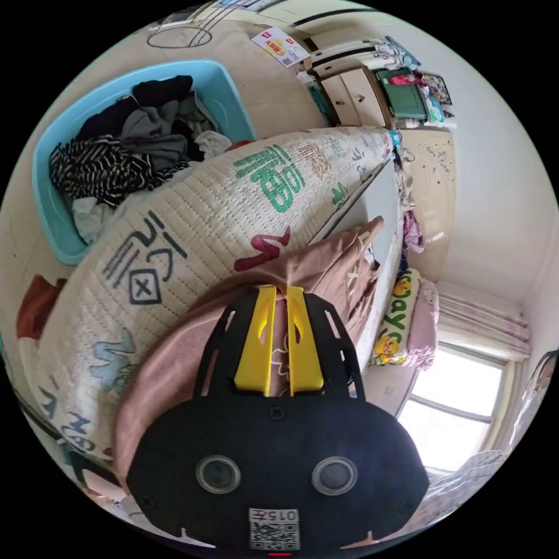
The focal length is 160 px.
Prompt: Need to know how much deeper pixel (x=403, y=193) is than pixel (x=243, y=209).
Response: 92.2 centimetres.

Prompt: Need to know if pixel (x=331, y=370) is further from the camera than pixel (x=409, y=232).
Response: No.

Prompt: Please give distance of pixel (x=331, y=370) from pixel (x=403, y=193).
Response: 174.6 centimetres.

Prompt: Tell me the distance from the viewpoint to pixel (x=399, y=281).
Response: 157.6 centimetres.

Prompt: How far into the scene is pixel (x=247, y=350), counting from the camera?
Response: 7.5 centimetres.

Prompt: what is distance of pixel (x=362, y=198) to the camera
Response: 41.1 centimetres.

